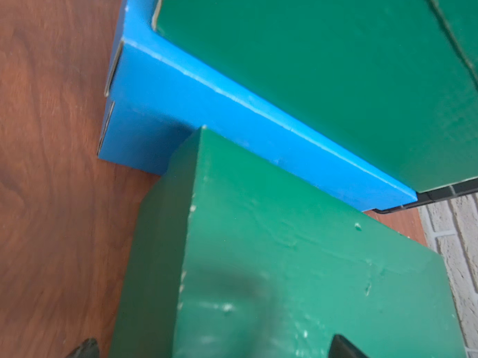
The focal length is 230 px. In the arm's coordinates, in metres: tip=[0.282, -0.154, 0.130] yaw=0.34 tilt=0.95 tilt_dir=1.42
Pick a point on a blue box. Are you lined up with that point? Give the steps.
Blue box: at (167, 94)
Spot straight below the gripper: (206, 338)
Error right in the image ≈ -0.025 m
Error up in the image ≈ 0.114 m
Image right, in the arm's axes = (cos(yaw), sin(yaw)) = (cos(0.34), sin(0.34)) = (0.943, 0.333)
Image up, in the arm's axes = (-sin(yaw), cos(yaw)) = (-0.333, 0.943)
Move = error right × image right + error up × image up = -0.025 × (0.943, 0.333) + 0.114 × (-0.333, 0.943) = (-0.062, 0.099) m
New position = tip + move = (0.282, -0.154) + (-0.062, 0.099) = (0.220, -0.055) m
Distance to move = √((-0.062)² + 0.099²) = 0.117 m
Lined up (within 0.02 m)? 0.117 ≥ 0.02, so no
